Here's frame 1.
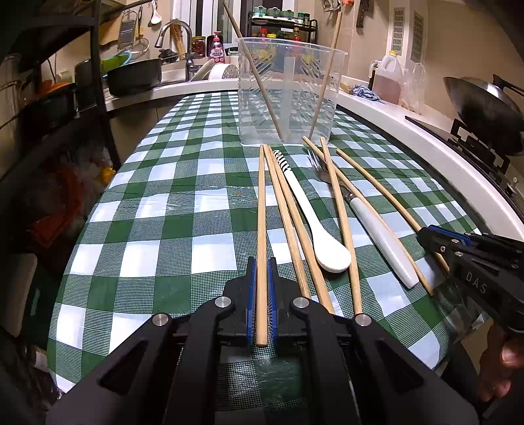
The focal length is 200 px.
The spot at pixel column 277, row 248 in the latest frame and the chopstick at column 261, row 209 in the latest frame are 4.0 cm apart.
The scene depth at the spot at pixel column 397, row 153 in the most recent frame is 30.9 cm.
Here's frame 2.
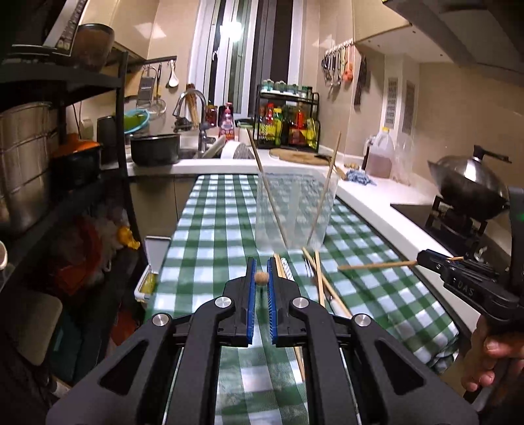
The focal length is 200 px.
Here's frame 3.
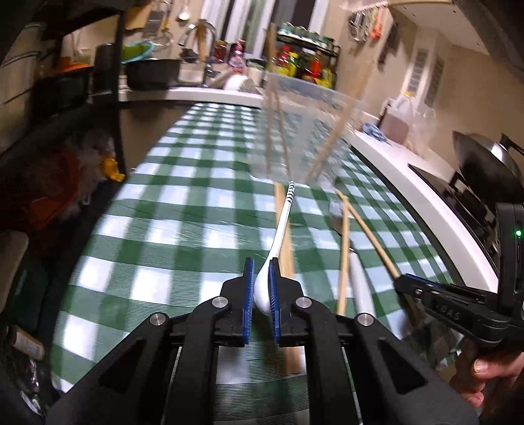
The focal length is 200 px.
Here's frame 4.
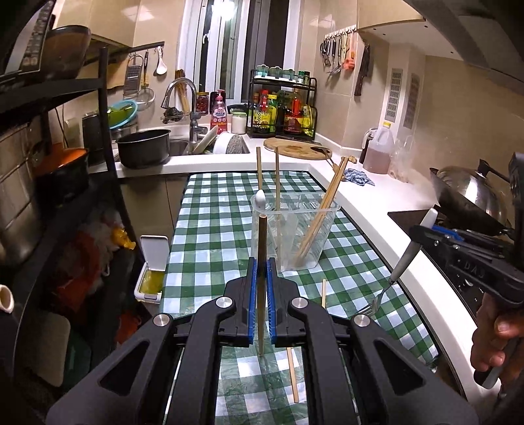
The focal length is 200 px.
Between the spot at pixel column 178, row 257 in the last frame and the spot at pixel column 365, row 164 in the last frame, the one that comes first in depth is the spot at pixel column 178, row 257 in the last frame.
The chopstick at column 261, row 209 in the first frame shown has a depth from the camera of 16.9 cm.
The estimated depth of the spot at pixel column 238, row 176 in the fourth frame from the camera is 75.4 cm.
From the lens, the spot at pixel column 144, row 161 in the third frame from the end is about 65.3 cm away.
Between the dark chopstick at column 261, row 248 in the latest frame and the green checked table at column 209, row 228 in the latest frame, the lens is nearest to the dark chopstick.
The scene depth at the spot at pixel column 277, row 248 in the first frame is 14.2 cm.
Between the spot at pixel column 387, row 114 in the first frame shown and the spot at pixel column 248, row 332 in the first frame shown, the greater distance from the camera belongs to the spot at pixel column 387, row 114 in the first frame shown.
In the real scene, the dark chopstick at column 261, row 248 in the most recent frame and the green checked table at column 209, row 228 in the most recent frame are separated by 38.8 cm, point to point.
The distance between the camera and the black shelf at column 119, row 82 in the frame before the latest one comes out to 47.3 cm.
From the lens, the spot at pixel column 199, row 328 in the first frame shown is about 5.8 cm away.
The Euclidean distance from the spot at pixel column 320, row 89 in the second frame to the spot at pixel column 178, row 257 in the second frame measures 130.6 cm.
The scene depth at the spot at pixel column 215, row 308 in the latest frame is 6.9 cm.
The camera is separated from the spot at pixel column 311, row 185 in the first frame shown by 20.1 cm.
